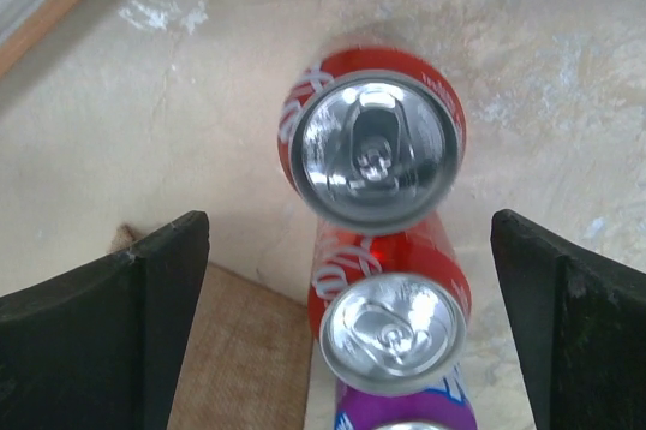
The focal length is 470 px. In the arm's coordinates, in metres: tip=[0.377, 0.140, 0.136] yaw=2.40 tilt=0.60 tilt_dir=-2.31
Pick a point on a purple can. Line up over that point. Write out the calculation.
Purple can: pixel (437, 414)
Where the gripper would land: (350, 213)
Offset right in the picture ≈ 0.035 m
Offset up in the picture ≈ -0.094 m
Picture right, in the arm's axes = (cos(yaw), sin(yaw)) = (cos(2.40), sin(2.40)) = (-0.737, 0.675)
Picture up, in the arm's axes = (-sin(yaw), cos(yaw)) = (-0.675, -0.737)
Move = offset right × picture right + offset up × picture up = 0.035 × (-0.737, 0.675) + (-0.094) × (-0.675, -0.737) = (0.038, 0.093) m
Goal = tip + move = (0.377, 0.140) + (0.038, 0.093) = (0.415, 0.233) m
Distance to move = √(0.038² + 0.093²) = 0.100 m
Already lined up (within 0.02 m)? 0.100 ≥ 0.02, so no
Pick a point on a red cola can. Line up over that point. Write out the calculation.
Red cola can: pixel (371, 139)
Where the gripper would land: (350, 213)
Offset right in the picture ≈ 0.007 m
Offset up in the picture ≈ 0.025 m
Picture right, in the arm's axes = (cos(yaw), sin(yaw)) = (cos(2.40), sin(2.40)) = (-0.737, 0.675)
Picture up, in the arm's axes = (-sin(yaw), cos(yaw)) = (-0.675, -0.737)
Move = offset right × picture right + offset up × picture up = 0.007 × (-0.737, 0.675) + 0.025 × (-0.675, -0.737) = (-0.022, -0.014) m
Goal = tip + move = (0.377, 0.140) + (-0.022, -0.014) = (0.355, 0.126) m
Distance to move = √((-0.022)² + (-0.014)²) = 0.026 m
Already lined up (within 0.02 m)? 0.026 ≥ 0.02, so no
